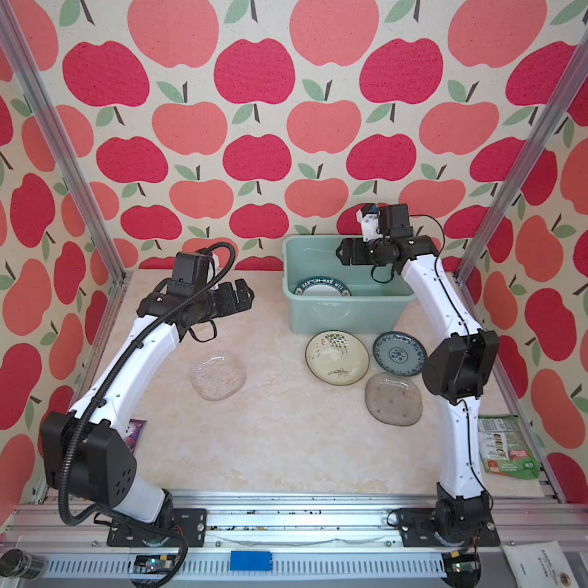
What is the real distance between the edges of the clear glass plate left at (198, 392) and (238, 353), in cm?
14.9
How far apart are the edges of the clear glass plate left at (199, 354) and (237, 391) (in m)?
0.153
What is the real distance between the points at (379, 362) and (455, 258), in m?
0.510
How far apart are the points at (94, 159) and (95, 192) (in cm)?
10.8
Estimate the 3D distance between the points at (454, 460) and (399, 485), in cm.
21.4
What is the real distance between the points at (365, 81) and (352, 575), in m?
1.076
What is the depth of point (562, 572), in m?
0.698
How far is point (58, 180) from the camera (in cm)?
94.6
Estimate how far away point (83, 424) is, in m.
0.424
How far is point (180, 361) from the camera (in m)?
1.026
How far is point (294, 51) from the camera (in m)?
0.798
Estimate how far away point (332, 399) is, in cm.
94.8
